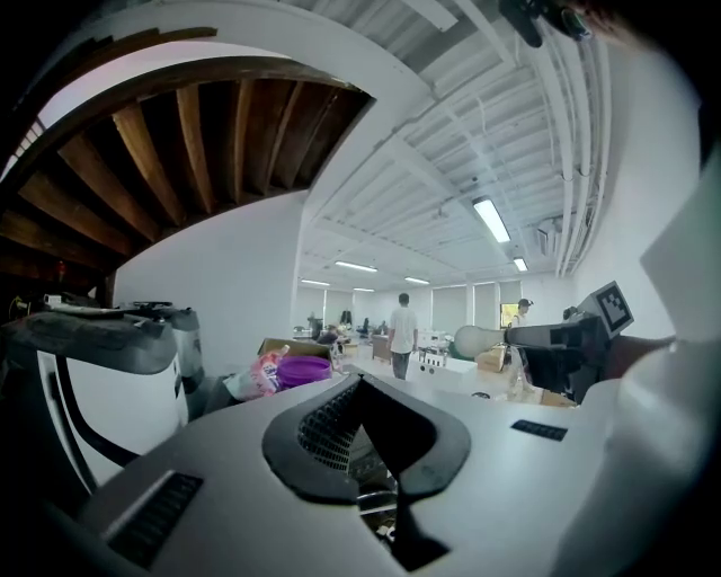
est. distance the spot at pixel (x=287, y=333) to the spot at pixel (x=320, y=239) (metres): 2.20
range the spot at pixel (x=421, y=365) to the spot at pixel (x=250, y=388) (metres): 3.02
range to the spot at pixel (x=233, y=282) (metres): 1.35
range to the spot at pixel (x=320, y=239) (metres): 3.30
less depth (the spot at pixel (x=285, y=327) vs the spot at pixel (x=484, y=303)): spot at pixel (x=285, y=327)
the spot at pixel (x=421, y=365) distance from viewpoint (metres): 2.86
